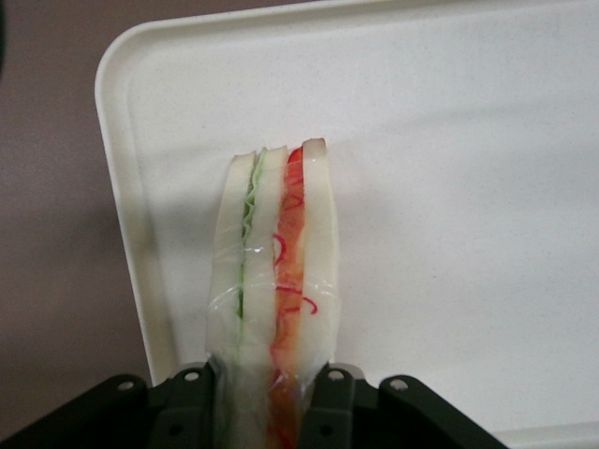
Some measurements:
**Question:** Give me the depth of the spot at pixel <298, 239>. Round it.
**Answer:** about 14 centimeters

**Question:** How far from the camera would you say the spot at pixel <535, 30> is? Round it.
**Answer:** about 19 centimeters

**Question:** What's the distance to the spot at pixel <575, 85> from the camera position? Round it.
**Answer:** about 19 centimeters

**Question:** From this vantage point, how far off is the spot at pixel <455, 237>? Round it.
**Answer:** about 20 centimeters

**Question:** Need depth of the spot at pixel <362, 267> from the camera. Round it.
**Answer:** about 20 centimeters

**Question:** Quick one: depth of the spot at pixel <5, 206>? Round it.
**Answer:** about 20 centimeters

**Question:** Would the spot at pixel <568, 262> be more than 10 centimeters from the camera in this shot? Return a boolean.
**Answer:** true

